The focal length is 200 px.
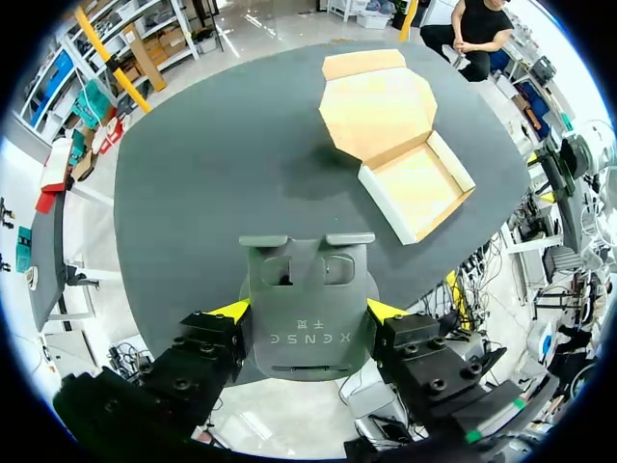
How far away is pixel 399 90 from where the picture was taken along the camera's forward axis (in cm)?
27.5

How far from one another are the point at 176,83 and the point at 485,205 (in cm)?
246.1

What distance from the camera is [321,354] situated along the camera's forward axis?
0.091m

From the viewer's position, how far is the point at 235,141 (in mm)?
347

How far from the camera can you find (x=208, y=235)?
1.010 feet

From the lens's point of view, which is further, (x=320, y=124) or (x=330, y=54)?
(x=330, y=54)

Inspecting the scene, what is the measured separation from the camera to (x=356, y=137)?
27.7cm

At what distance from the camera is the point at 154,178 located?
0.331m

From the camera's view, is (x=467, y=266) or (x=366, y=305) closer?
(x=366, y=305)

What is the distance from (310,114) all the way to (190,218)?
0.987ft

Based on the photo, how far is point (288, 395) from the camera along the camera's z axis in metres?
0.876

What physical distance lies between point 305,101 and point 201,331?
1.414 feet

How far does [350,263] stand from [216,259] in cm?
26.7

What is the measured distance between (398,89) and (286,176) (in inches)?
10.11

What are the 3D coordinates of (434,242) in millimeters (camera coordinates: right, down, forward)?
(218, 28, 311)

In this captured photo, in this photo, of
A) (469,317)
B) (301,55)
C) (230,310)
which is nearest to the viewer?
(230,310)

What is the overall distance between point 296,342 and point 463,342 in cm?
115.9

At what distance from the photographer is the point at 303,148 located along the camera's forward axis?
1.126 feet

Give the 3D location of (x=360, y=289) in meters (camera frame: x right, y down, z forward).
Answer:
(0.025, 0.031, 0.095)

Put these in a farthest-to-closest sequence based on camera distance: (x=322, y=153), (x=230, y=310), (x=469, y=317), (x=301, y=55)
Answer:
(x=469, y=317) > (x=301, y=55) > (x=322, y=153) > (x=230, y=310)

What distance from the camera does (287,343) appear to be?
91mm

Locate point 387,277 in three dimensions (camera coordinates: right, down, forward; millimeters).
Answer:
(121, 80, 298)

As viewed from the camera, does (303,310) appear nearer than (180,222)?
Yes
